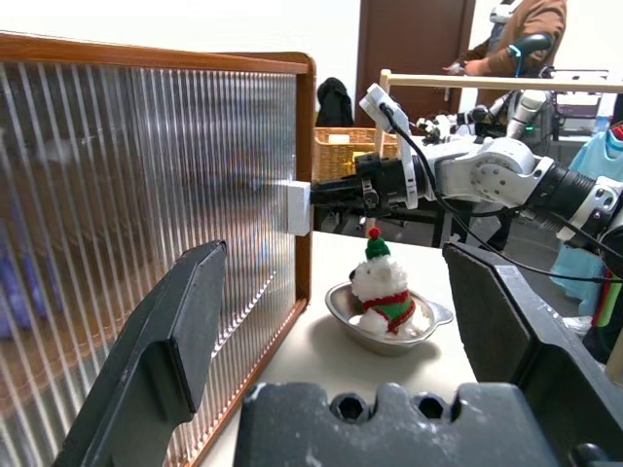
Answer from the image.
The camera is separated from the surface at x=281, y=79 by 0.35 metres.
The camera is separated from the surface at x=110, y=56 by 0.18 metres.
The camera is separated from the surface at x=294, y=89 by 0.38 metres.
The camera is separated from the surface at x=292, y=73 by 0.36 metres.
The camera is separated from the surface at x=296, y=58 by 0.38 metres.
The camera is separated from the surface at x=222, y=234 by 0.29 metres.
